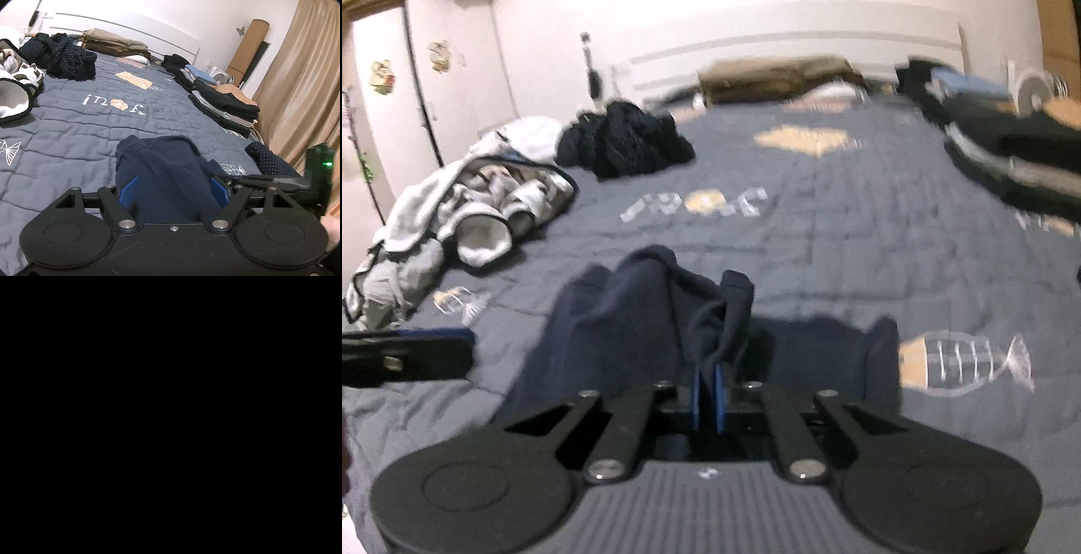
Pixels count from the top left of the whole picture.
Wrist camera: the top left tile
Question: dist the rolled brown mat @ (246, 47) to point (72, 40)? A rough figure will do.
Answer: 193 cm

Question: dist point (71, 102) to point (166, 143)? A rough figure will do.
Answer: 29 cm

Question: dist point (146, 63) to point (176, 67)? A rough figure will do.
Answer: 27 cm

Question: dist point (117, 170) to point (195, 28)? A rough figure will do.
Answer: 187 cm

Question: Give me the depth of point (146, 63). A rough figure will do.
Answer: 129 cm

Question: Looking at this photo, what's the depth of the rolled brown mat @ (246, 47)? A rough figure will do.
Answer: 161 cm

